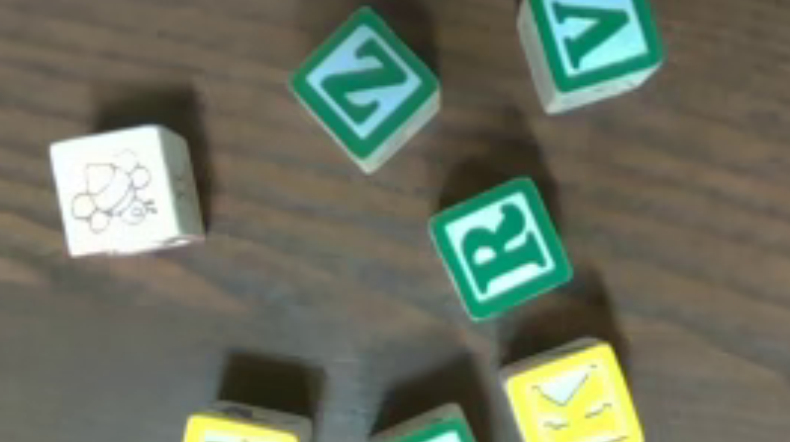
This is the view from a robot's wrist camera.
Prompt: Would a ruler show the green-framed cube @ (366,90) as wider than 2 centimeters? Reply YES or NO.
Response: YES

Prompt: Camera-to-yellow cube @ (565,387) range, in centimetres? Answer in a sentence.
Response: The camera's distance to the yellow cube @ (565,387) comes out to 25.6 centimeters.

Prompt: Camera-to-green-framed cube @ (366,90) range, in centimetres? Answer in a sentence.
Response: From the viewpoint of this photo, the green-framed cube @ (366,90) is 25.2 centimeters away.

